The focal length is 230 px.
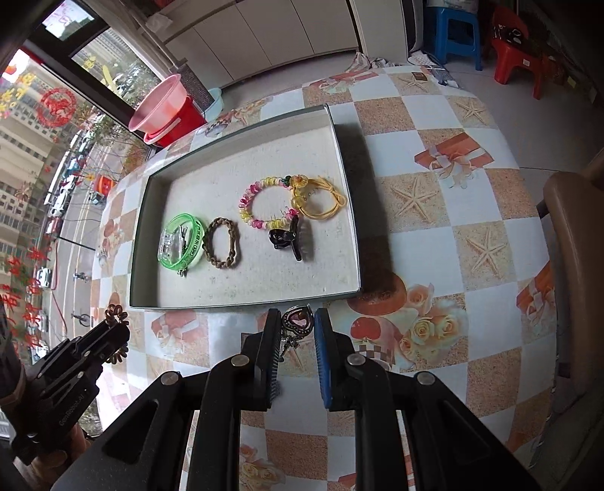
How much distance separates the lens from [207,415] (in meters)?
0.048

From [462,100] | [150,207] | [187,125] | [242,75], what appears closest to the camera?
[462,100]

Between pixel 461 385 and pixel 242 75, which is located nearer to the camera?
pixel 461 385

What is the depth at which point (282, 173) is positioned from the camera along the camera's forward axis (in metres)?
0.253

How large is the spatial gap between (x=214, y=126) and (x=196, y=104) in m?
1.189

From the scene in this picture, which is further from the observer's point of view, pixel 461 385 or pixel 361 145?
pixel 361 145

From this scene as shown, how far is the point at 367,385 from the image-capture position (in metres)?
0.061

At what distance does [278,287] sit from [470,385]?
0.211 meters

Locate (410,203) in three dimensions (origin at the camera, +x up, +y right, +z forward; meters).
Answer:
(0.053, 0.111, 0.202)

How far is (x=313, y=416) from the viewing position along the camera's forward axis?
0.599ft

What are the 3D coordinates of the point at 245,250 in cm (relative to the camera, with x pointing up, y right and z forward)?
(0.8, -5.4, 24.3)

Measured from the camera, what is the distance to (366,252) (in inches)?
8.09

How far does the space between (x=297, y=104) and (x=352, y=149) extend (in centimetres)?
11.9

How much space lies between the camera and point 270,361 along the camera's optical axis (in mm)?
75

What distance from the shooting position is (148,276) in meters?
0.286

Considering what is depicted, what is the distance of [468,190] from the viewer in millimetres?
181

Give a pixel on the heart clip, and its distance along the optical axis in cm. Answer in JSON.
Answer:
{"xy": [298, 321], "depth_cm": 13.1}

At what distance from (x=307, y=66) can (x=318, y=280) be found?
5.121 ft
